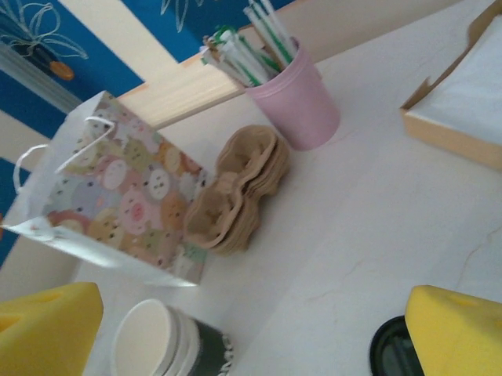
Would the brown cup carrier need to travel left to come in line with the gripper, which stays still? -> No
The black lid is fixed in place; which horizontal direction should the brown cup carrier be shifted to reach it? -> Right
To reach the brown cup carrier, which is stationary, would the black lid move closer to the camera or farther from the camera? -> Farther
If the robot picked up the brown cup carrier, which way would it have to carry it in the image to reach the black lid, down or up? -> Down
